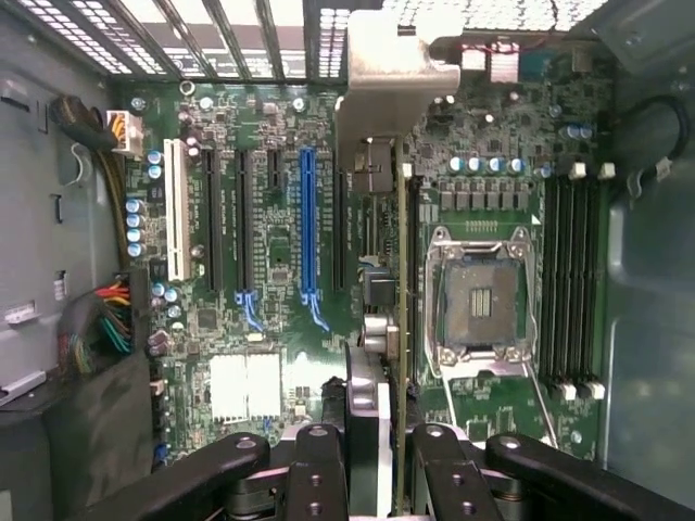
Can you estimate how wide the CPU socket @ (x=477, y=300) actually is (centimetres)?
7.4
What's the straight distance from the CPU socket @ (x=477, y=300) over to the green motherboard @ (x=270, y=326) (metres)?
0.139
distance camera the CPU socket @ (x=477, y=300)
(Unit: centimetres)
28.9
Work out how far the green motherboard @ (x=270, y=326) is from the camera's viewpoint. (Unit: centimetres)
28.1
